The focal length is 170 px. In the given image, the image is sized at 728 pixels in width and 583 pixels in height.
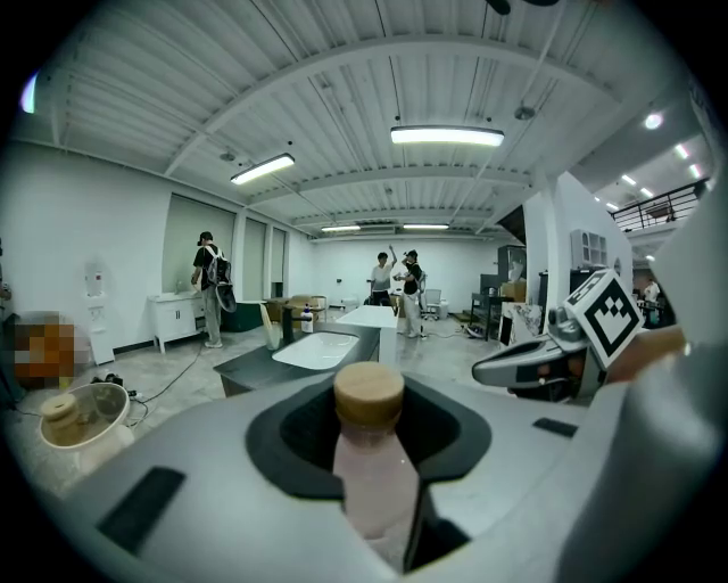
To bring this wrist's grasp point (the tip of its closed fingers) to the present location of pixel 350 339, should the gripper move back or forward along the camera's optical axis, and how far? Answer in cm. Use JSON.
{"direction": "forward", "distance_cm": 81.8}

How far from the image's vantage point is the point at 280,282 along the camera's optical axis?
4.558 meters

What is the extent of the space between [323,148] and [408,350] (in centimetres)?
315.4

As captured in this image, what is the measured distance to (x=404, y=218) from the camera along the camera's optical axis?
12.712ft

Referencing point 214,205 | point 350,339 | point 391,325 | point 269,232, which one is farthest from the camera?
point 269,232

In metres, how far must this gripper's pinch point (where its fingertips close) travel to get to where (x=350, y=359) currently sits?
0.588

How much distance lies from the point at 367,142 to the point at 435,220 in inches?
114.29

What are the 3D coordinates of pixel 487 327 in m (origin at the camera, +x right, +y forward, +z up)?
(2.300, 2.773, -0.708)

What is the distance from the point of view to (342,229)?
182.97 inches

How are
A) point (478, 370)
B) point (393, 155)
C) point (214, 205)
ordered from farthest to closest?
point (214, 205) > point (393, 155) > point (478, 370)

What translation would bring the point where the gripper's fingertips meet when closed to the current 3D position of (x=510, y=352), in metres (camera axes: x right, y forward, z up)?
(0.174, 0.060, -0.025)

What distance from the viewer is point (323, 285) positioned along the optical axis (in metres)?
5.026

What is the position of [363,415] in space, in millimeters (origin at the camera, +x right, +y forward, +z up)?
(0, 73, -61)

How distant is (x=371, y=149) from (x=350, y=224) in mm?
2665

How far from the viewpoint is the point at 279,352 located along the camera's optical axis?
0.671 meters

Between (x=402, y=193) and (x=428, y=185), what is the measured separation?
557 mm

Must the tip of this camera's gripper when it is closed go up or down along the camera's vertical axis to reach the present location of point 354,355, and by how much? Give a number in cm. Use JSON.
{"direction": "down", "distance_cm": 22.1}

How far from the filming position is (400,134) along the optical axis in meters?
1.323

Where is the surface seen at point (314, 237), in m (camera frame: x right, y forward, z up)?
(-1.533, 5.035, 1.606)

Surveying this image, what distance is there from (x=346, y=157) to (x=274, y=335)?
101.45 inches

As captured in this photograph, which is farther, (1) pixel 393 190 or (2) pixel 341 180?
(1) pixel 393 190

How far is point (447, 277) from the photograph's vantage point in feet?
14.554

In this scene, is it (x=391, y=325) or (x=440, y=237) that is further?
(x=440, y=237)

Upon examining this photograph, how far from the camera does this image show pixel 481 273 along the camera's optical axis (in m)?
4.223

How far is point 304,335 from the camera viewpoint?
91.3 cm

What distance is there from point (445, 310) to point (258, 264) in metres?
4.961

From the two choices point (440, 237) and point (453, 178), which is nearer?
point (453, 178)
